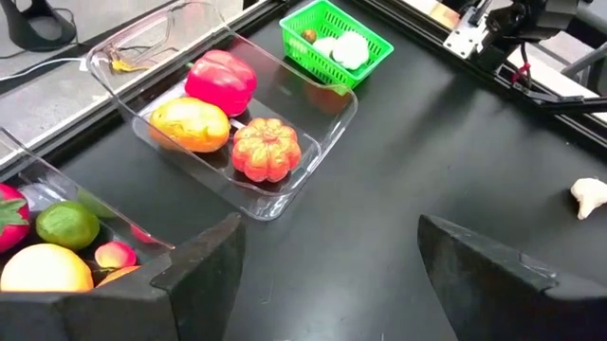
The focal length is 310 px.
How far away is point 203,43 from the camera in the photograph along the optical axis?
1.416 ft

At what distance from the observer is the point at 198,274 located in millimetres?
69

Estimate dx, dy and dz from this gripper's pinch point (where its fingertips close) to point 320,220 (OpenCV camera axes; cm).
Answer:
(0.7, 3.9, 27.5)

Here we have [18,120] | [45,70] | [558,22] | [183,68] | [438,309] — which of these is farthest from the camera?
[45,70]

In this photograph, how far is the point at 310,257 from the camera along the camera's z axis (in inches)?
14.18

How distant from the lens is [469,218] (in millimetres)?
432

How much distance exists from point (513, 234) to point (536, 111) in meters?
0.288

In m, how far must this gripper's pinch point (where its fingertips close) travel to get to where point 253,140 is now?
0.254

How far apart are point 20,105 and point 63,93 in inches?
6.27

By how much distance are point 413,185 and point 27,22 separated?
6.058 ft

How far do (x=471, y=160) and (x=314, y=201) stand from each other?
27.5cm

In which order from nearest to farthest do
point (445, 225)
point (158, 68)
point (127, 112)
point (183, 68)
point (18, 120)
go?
point (445, 225), point (127, 112), point (158, 68), point (183, 68), point (18, 120)

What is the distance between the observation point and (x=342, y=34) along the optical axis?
0.498m

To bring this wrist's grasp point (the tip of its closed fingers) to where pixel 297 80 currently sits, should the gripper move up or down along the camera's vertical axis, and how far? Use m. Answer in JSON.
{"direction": "up", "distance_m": 0.135}

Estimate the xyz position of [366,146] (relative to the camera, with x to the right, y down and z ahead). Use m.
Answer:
(0.089, -0.040, 0.456)

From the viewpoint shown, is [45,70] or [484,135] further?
[45,70]

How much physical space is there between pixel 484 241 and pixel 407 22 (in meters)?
0.640

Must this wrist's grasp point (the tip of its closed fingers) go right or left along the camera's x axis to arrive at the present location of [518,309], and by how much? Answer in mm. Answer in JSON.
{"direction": "right", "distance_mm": 34}

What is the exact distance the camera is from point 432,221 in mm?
98

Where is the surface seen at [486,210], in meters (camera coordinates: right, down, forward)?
(0.262, 0.054, 0.445)

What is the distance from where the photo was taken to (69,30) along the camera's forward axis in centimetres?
148.7

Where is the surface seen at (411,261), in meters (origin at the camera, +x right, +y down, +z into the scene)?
(0.131, 0.110, 0.382)

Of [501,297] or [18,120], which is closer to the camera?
[501,297]

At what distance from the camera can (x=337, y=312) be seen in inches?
13.26

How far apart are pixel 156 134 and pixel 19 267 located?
0.545 ft

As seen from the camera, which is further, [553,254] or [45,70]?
[45,70]

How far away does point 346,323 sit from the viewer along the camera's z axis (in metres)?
0.333
